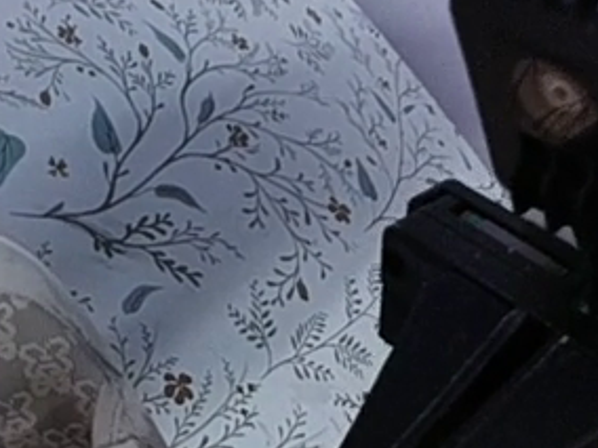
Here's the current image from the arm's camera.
- the surface at (371, 211) range from camera: 44cm
- distance from camera to the surface at (470, 333): 14cm
- the surface at (380, 7) camera depth: 68cm
- true distance the surface at (371, 211) to the surface at (380, 7): 31cm
- the surface at (55, 188) depth estimate: 28cm
- nearer to lens (the surface at (559, 291) / the surface at (156, 30)): The surface at (559, 291)
- distance from camera to the surface at (575, 394): 12cm
